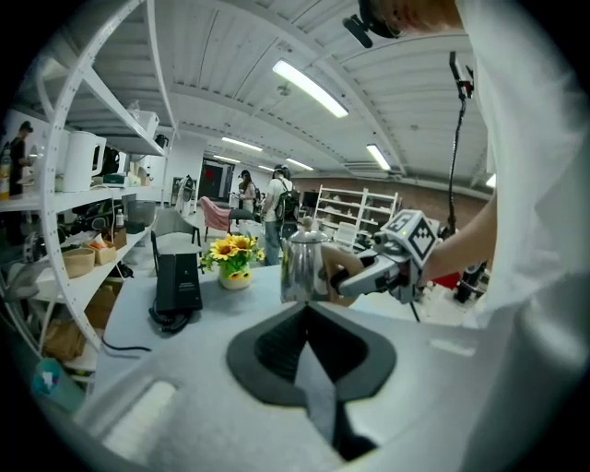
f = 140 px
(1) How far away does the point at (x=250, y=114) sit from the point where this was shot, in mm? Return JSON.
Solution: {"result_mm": 2178}
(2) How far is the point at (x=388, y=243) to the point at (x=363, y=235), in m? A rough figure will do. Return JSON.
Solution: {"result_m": 4.29}
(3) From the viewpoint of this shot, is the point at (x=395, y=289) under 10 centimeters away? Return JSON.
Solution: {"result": false}
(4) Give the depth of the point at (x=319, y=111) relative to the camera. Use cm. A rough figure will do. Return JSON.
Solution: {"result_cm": 210}
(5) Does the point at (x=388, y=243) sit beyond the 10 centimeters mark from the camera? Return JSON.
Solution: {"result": true}
